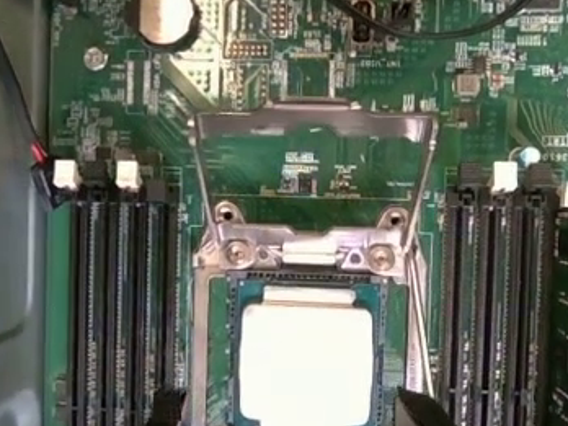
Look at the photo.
The depth of point column 394, row 162 is 0.214 metres.
The distance between the camera and point column 85, row 222 comes out to 0.213 metres.
The photo places point column 211, row 61 at a depth of 0.217 metres.
Point column 376, row 227 has a depth from the camera of 0.212 metres.
The depth of point column 46, row 183 is 0.205 metres.
The photo places point column 521, row 330 at a depth of 0.210 metres.
